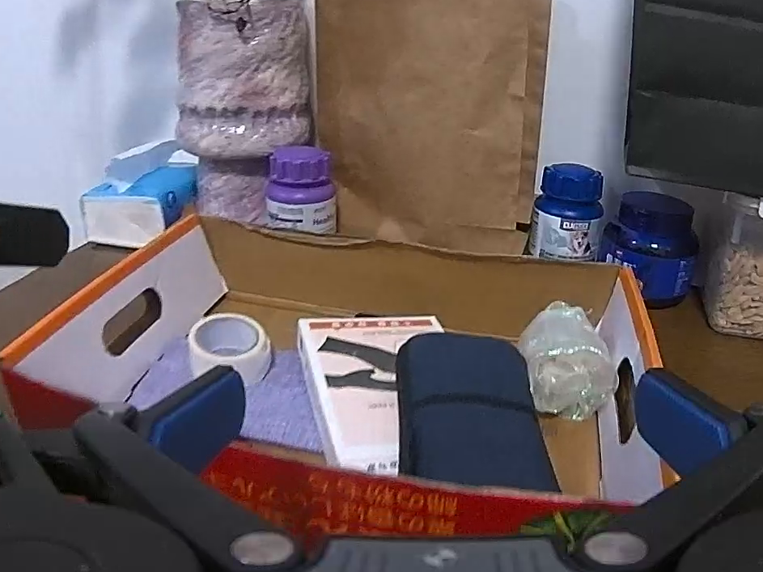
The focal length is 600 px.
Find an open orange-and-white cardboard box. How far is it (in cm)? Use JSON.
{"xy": [117, 327], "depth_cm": 35.3}
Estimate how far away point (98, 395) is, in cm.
30.7
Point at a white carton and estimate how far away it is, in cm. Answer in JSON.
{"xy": [360, 387], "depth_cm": 32.7}
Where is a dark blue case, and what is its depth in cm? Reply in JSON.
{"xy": [469, 408], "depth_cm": 27.9}
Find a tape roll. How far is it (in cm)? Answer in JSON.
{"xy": [231, 347], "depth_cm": 36.6}
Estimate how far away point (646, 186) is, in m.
0.543
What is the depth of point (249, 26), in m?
0.479
